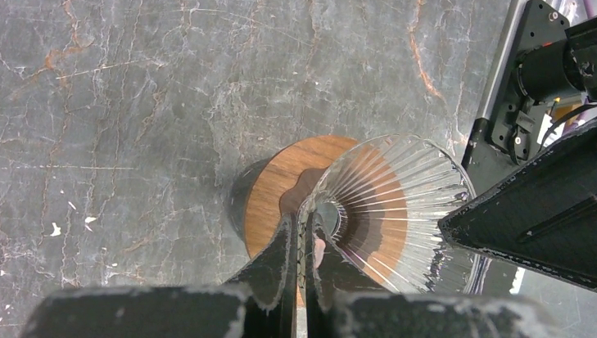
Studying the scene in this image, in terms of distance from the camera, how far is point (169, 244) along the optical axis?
12.14 inches

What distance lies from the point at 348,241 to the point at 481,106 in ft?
1.006

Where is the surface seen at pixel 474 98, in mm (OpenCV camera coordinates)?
(207, -83, 412)

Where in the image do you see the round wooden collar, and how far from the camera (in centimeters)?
(396, 194), 19.3 centimeters

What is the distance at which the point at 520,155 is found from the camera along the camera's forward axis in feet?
1.374

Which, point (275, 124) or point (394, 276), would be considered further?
point (275, 124)

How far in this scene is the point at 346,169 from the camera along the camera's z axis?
0.182 meters

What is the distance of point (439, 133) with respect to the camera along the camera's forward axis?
15.57 inches

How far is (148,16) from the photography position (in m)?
0.310

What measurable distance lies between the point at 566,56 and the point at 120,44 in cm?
43.7

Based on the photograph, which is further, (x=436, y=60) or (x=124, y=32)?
(x=436, y=60)

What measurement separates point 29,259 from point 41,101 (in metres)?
0.125

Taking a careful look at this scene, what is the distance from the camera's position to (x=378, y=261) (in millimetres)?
198

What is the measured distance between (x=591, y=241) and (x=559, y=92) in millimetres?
341

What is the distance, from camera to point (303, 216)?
14.1cm

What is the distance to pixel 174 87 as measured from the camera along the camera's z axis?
31.4cm

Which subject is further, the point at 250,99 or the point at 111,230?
the point at 250,99

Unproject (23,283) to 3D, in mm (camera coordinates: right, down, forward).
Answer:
(-214, 89, 276)
